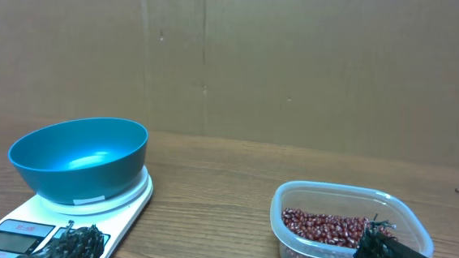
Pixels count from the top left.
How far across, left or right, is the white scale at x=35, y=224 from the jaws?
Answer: 0.244 metres left, more or less.
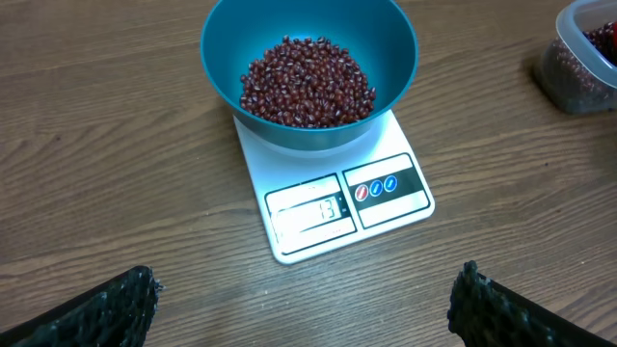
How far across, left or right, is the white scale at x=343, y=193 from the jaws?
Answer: 0.030 metres right, more or less.
